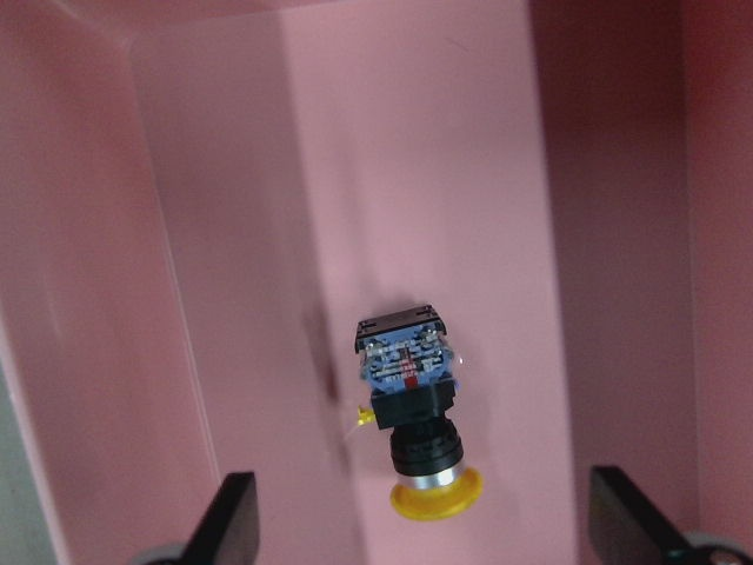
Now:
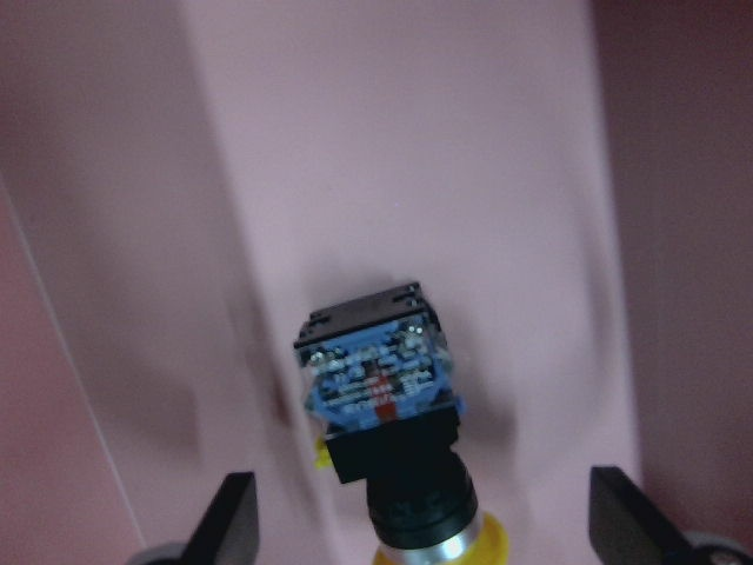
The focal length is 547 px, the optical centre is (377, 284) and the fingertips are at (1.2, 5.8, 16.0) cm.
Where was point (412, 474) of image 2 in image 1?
[424, 425]
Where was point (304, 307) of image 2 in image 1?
[355, 318]
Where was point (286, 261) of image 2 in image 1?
[347, 288]
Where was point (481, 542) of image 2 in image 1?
[463, 481]
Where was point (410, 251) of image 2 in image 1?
[426, 284]
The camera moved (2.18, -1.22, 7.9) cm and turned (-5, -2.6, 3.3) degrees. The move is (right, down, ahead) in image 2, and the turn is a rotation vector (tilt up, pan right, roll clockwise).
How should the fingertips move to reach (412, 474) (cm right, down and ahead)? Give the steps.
Same point in image 1: (424, 425)
Lens distortion: small
Corrected for the turn = (424, 425) rotated by (5, 2.6, -3.3) degrees = (455, 372)
Parallax in y = 372 - 474 = -102 px
Pixels from centre = 372 - 284 = 88 px
Depth = (focal length * move down - pixels from centre * move ahead) / parallax = (547 * (-1.22) - 88 * 7.9) / (-102) = (-667.34 - 695.2) / (-102) = -1362.54 / (-102) = 13.4 cm
Right of the camera = (x - centre x) * depth / focal length = (412 - 377) * 13.4 / 547 = 0.9 cm
Down from the camera = (y - centre y) * depth / focal length = (474 - 284) * 13.4 / 547 = 4.7 cm
Offset = (right, down, depth) - fingertips = (0.9, 4.7, 13.4) - (1.2, 5.8, 16.0) = (-0.3, -1.1, -2.6) cm
If I closed now, would that point be between the fingertips? maybe
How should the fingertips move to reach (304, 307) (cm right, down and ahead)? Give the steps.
Same point in image 1: (355, 318)
Lens distortion: small
Corrected for the turn = (355, 318) rotated by (5, 2.6, -3.3) degrees = (380, 271)
Parallax in x = 380 - 304 = 76 px
Pixels from centre = 380 - 377 = 3 px
Depth = (focal length * move right - pixels from centre * move ahead) / parallax = (547 * 2.18 - 3 * 7.9) / 76 = (1192.46 - 23.7) / 76 = 1168.76 / 76 = 15.4 cm
Right of the camera = (x - centre x) * depth / focal length = (304 - 377) * 15.4 / 547 = -2.1 cm
Down from the camera = (y - centre y) * depth / focal length = (307 - 284) * 15.4 / 547 = 0.6 cm
Offset = (right, down, depth) - fingertips = (-2.1, 0.6, 15.4) - (1.2, 5.8, 16.0) = (-3.3, -5.2, -0.6) cm
If I closed now, would that point be between the fingertips? no
